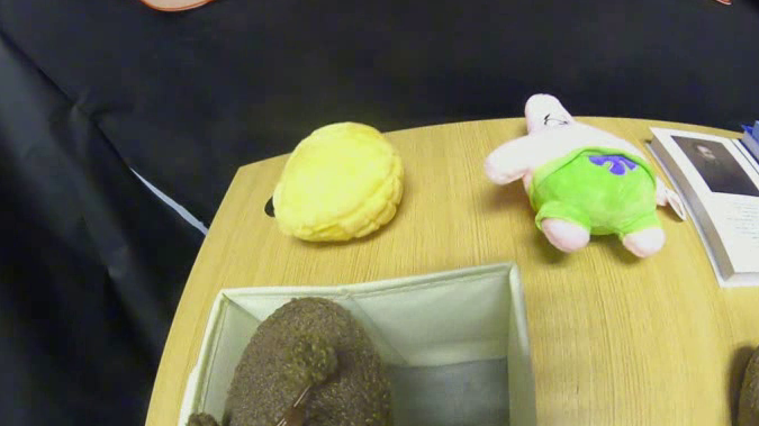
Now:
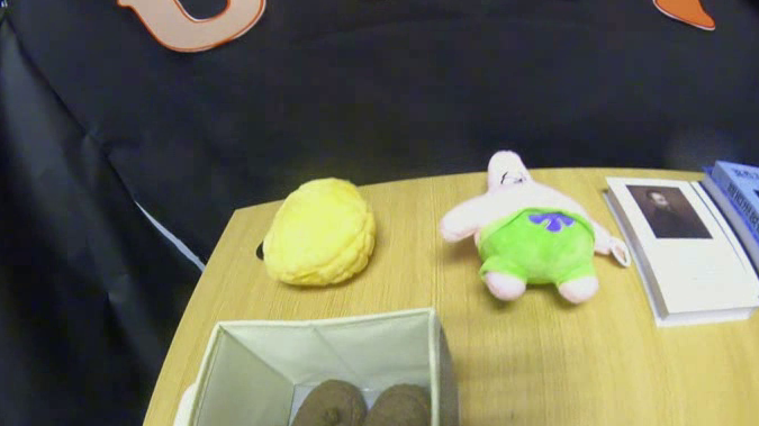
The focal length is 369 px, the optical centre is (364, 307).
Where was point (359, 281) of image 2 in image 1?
[387, 233]
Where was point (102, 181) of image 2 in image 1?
[94, 151]
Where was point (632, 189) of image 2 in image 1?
[678, 140]
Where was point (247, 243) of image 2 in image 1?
[254, 200]
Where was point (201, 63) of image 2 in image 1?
[193, 20]
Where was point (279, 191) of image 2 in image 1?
[286, 145]
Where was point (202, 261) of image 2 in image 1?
[205, 225]
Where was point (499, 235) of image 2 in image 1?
[558, 177]
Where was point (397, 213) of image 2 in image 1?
[424, 159]
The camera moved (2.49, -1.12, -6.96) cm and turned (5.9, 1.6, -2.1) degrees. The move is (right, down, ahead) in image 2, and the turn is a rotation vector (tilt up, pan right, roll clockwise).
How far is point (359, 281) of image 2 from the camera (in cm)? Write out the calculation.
In image 1: (387, 233)
Lens distortion: too large to triangulate
Depth ≈ 51.4 cm
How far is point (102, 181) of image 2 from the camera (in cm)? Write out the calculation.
In image 1: (94, 151)
Lens distortion: too large to triangulate
Depth ≈ 68.6 cm
